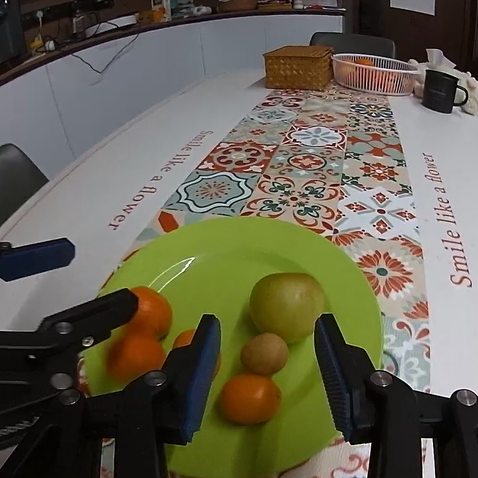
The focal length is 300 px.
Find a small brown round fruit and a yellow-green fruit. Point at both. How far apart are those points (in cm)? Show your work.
Small brown round fruit: pixel (264, 355), depth: about 17.0 cm
Yellow-green fruit: pixel (285, 303), depth: about 17.8 cm
Offset across the image: about 3.4 cm
Depth offset = 17.8 - 17.0 = 0.8 cm
Total distance = sqrt(offset across the image^2 + depth offset^2) = sqrt(3.4^2 + 0.8^2) = 3.5 cm
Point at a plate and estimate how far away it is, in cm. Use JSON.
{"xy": [205, 266], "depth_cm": 25.7}
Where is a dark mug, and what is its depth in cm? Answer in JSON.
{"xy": [441, 85], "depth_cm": 55.0}
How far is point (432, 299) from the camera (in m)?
0.23
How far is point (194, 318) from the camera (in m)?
0.22
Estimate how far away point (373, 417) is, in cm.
6.9
